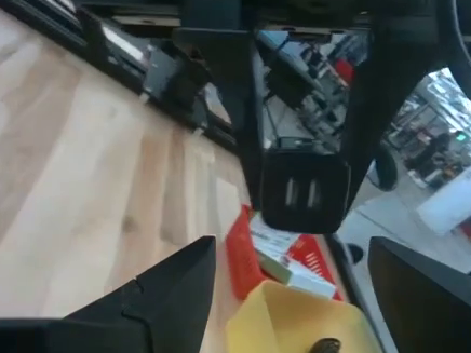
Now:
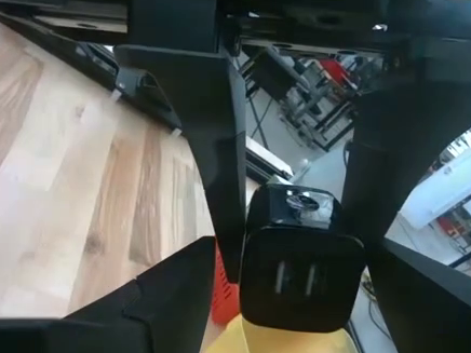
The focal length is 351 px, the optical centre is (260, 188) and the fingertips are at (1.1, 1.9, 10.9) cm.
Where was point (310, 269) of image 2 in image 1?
[310, 184]
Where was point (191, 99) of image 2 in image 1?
[226, 68]
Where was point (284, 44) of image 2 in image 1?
[289, 27]
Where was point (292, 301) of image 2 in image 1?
[298, 213]
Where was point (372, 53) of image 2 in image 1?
[355, 31]
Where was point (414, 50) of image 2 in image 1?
[382, 25]
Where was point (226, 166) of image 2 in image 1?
[250, 118]
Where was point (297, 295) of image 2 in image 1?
[302, 206]
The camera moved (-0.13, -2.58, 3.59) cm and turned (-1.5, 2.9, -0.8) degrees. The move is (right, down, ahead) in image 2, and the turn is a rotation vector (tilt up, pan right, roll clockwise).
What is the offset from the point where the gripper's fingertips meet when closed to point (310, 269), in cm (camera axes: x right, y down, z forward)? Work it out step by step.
Match in image 1: (310, 184)
Lens distortion: small
Without the rotation = (310, 184) rotated by (1.5, -2.9, 0.8) degrees = (292, 175)
Disparity in y = 175 - 269 = -94 px
Pixels from centre = 175 - 188 = -13 px
Depth = (focal length * move down - pixels from centre * move ahead) / disparity = (351 * (-2.58) - (-13) * 3.59) / (-94) = (-905.58 - (-46.67)) / (-94) = -858.91 / (-94) = 9.1 cm
Right of the camera = (x - centre x) * depth / focal length = (310 - 260) * 9.1 / 351 = 1.3 cm
Down from the camera = (y - centre y) * depth / focal length = (269 - 188) * 9.1 / 351 = 2.1 cm
From the fingertips = (right, down, depth) - fingertips = (1.3, 2.1, 9.1) - (1.1, 1.9, 10.9) = (0.2, 0.2, -1.8) cm
If I closed now, would that point be between the fingertips? yes
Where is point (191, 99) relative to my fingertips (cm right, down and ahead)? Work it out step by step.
Match in image 1: (226, 68)
Lens distortion: small
Without the rotation = (226, 68) rotated by (1.5, -2.9, 0.8) degrees = (209, 56)
Disparity in y = 56 - 99 = -43 px
Pixels from centre = 56 - 188 = -132 px
Depth = (focal length * move down - pixels from centre * move ahead) / disparity = (351 * (-2.58) - (-132) * 3.59) / (-43) = (-905.58 - (-473.88)) / (-43) = -431.7 / (-43) = 10.0 cm
Right of the camera = (x - centre x) * depth / focal length = (191 - 260) * 10.0 / 351 = -2.0 cm
Down from the camera = (y - centre y) * depth / focal length = (99 - 188) * 10.0 / 351 = -2.5 cm
From the fingertips = (right, down, depth) - fingertips = (-2.0, -2.5, 10.0) - (1.1, 1.9, 10.9) = (-3.1, -4.4, -0.9) cm
If I closed now, would that point be between the fingertips? no
